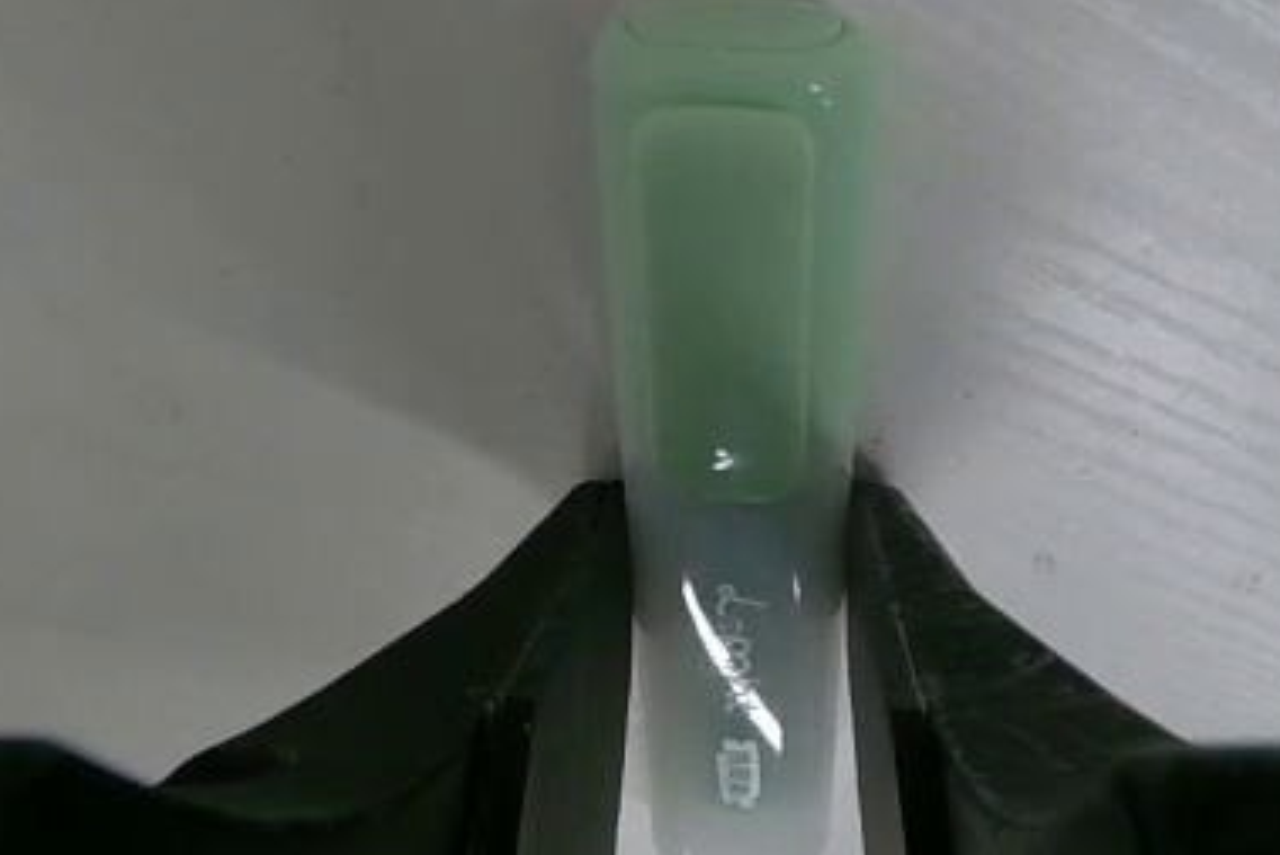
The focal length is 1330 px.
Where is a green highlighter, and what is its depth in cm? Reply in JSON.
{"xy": [731, 92], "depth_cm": 10.5}
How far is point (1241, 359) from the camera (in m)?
0.13
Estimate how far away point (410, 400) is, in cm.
14.1
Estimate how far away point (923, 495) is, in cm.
14.6
